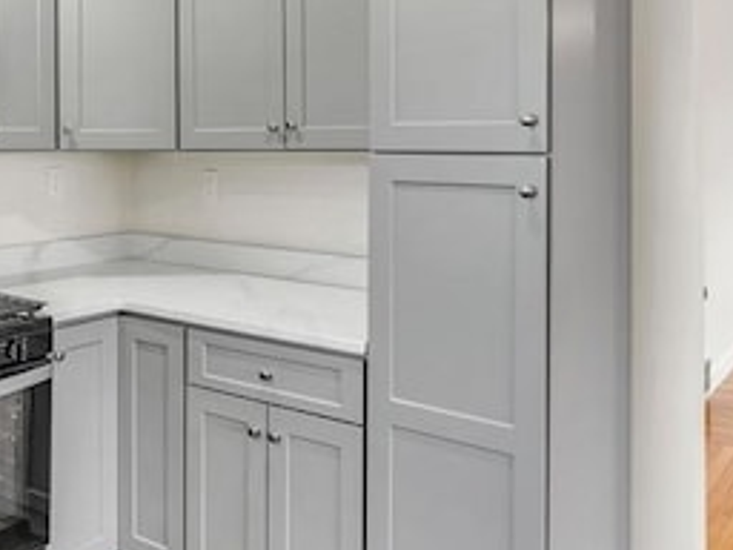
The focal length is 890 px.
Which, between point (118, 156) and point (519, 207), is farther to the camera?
point (118, 156)

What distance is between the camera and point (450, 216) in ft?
7.32

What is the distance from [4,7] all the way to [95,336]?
1175 millimetres

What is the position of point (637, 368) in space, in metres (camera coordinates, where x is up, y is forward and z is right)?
(-0.25, 2.70, 0.77)

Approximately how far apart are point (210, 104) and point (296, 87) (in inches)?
15.8

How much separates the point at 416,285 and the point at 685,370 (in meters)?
0.87

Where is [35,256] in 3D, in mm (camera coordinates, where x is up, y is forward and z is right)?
(76, 3396, -1300)

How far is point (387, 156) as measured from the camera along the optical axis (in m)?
2.31

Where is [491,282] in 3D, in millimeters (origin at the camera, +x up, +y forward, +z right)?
(-7, 2194, 293)

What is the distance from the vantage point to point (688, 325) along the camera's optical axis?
263 cm

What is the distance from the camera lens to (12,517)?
8.54 ft

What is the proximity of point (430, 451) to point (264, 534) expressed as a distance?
25.1 inches

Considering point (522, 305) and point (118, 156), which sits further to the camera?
point (118, 156)

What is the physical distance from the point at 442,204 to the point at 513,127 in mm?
274

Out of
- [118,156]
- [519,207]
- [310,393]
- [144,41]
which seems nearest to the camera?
[519,207]

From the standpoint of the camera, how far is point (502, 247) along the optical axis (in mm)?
2165

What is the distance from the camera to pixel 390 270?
2.34 meters

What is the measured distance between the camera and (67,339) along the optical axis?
2.71 metres

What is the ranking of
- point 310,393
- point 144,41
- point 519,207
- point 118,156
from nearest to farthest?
point 519,207 < point 310,393 < point 144,41 < point 118,156

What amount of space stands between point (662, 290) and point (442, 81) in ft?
3.06

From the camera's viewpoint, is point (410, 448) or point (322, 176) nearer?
point (410, 448)

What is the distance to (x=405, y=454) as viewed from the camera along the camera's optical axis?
93.8 inches

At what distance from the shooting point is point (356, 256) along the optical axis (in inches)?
127
